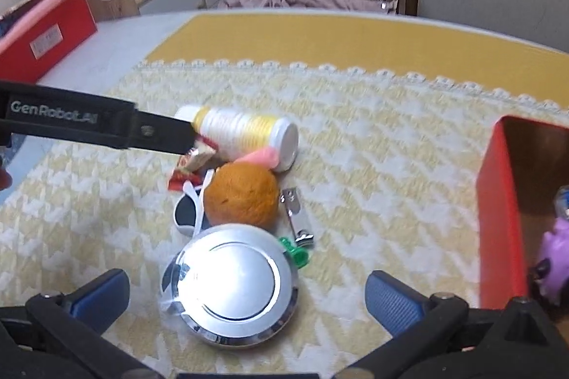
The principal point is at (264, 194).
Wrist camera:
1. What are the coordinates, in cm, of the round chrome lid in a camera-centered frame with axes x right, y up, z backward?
[-1.1, -5.5, -20.6]
